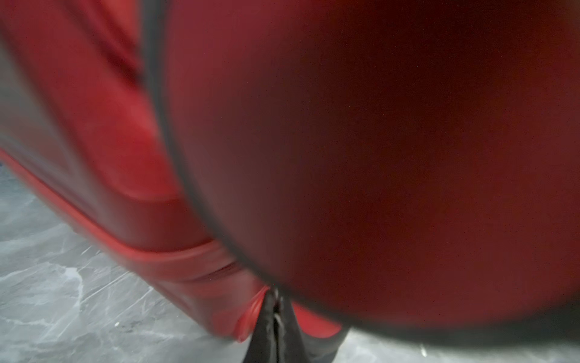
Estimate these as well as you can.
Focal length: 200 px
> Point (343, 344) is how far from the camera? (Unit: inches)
7.0 in
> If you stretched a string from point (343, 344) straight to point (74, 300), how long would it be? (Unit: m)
0.262 m
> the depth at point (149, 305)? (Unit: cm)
19.9 cm
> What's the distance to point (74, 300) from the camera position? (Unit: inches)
7.9 in
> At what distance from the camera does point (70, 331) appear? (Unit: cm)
18.0 cm
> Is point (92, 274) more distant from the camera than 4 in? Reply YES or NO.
YES
